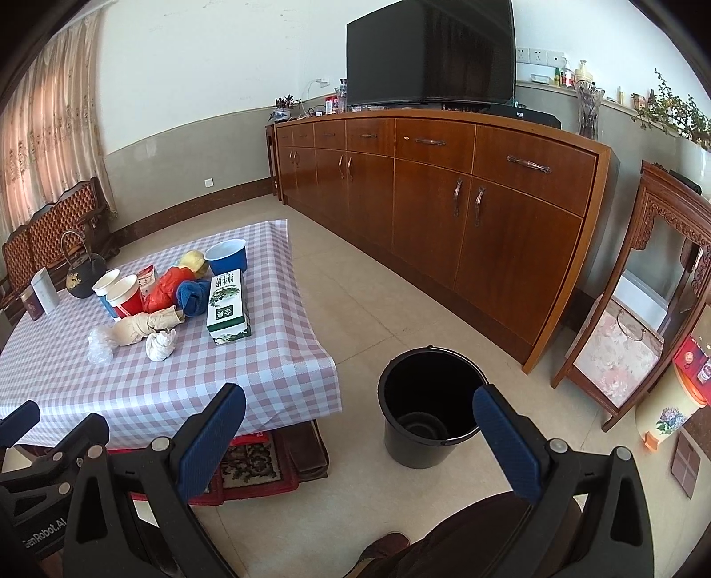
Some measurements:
Camera distance of the point at (533, 315)?
[1] 106.0 cm [2] 51.2 cm [3] 73.7 cm
[3] 73.7 cm
Pick the nearer of the point at (225, 521) and the point at (214, 159).
[1] the point at (225, 521) [2] the point at (214, 159)
[1] the point at (225, 521)
Which is nearer to the camera, would you say: the point at (394, 81) or the point at (178, 215)?
[1] the point at (178, 215) [2] the point at (394, 81)
[2] the point at (394, 81)
Calculate the distance from the point at (225, 521) to the point at (240, 198).
[1] 283.2 cm [2] 158.9 cm
[1] 283.2 cm
Can you tell how far the point at (240, 198) is from the camera?
[1] 561.6 cm [2] 378.3 cm [3] 171.7 cm [4] 254.9 cm
[4] 254.9 cm
Tell me the distance from the viewpoint to the point at (216, 325).
[1] 17.4 cm [2] 58.3 cm [3] 31.9 cm [4] 9.5 cm
[3] 31.9 cm
